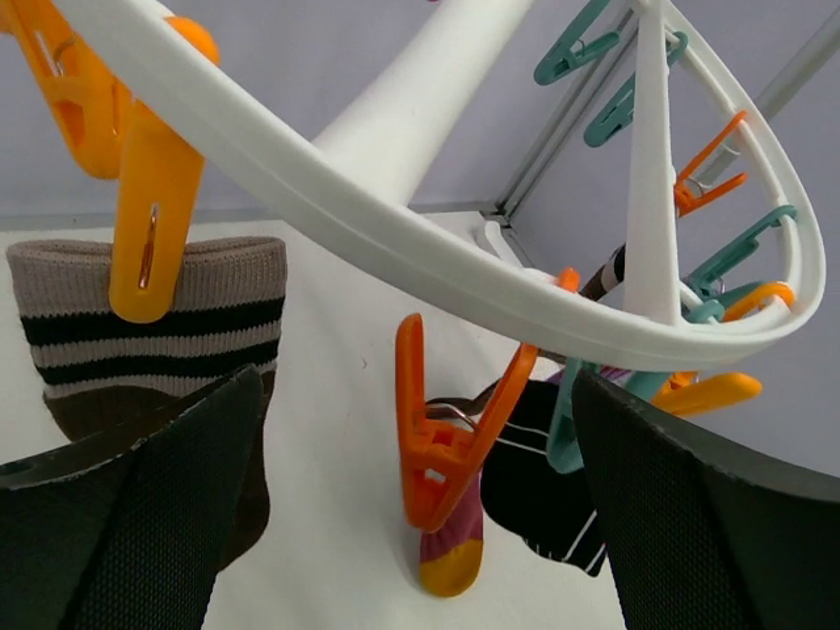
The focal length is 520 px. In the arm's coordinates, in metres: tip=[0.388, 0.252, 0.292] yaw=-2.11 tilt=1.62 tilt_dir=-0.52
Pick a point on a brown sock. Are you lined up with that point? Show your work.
Brown sock: pixel (226, 269)
Where the gripper would land if lowered vertically: (269, 606)
Error right in the picture ≈ -0.059 m
Error up in the picture ≈ 0.029 m
Picture right, in the arm's axes = (cos(yaw), sin(yaw)) = (cos(-2.11), sin(-2.11)) = (-0.513, -0.858)
Picture up, in the arm's axes = (-sin(yaw), cos(yaw)) = (0.858, -0.513)
Move = error right · picture right + error up · picture up = -0.059 · (-0.513, -0.858) + 0.029 · (0.858, -0.513) = (0.055, 0.036) m
Target = tip + move = (0.388, 0.252) + (0.055, 0.036) = (0.443, 0.288) m
Distance to move = √(0.055² + 0.036²) = 0.066 m
Lined up (within 0.02 m)? 0.066 ≥ 0.02, so no
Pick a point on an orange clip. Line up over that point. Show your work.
Orange clip: pixel (145, 219)
Where the gripper would land if lowered vertically: (269, 606)
Error right in the picture ≈ -0.080 m
Error up in the picture ≈ 0.020 m
Picture right, in the arm's axes = (cos(yaw), sin(yaw)) = (cos(-2.11), sin(-2.11)) = (-0.513, -0.858)
Picture up, in the arm's axes = (-sin(yaw), cos(yaw)) = (0.858, -0.513)
Move = error right · picture right + error up · picture up = -0.080 · (-0.513, -0.858) + 0.020 · (0.858, -0.513) = (0.058, 0.058) m
Target = tip + move = (0.388, 0.252) + (0.058, 0.058) = (0.446, 0.310) m
Distance to move = √(0.058² + 0.058²) = 0.082 m
Lined up to begin with (within 0.02 m)? 0.082 ≥ 0.02, so no
